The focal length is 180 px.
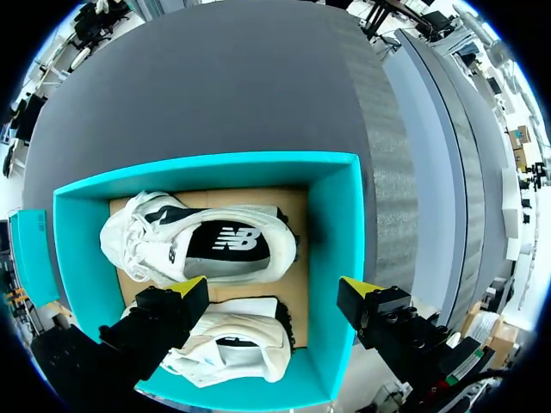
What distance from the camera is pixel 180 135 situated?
251 millimetres

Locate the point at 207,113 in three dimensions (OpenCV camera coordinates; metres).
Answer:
(-0.109, -0.161, 0.255)

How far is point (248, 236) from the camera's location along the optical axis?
8.23 inches

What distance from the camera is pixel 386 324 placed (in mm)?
51

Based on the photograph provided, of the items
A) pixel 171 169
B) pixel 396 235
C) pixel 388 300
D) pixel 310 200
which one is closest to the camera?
pixel 388 300

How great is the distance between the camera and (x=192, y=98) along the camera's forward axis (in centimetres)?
25.2

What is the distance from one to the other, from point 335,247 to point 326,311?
8.5cm

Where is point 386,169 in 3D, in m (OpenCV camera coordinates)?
(0.208, -0.077, 0.283)

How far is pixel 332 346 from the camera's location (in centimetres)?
15.7

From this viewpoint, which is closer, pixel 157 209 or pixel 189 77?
pixel 157 209

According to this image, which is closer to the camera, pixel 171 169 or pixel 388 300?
pixel 388 300

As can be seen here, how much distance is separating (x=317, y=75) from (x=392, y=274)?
413 mm

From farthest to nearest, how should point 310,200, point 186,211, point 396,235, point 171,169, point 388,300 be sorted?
point 396,235 > point 310,200 > point 186,211 > point 171,169 > point 388,300

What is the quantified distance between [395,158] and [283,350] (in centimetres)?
36.5

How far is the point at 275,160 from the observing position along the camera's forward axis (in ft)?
0.406

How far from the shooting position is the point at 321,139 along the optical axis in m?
0.270

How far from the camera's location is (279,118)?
0.264 m

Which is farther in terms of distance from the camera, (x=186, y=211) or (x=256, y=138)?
(x=256, y=138)

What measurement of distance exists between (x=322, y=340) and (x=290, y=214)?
0.185 m

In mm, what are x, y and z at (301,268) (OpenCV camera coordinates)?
(41, 87, 261)

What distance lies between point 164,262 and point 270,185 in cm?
16.4

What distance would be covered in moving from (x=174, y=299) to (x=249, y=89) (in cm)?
31.7

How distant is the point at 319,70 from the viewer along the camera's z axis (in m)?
0.272
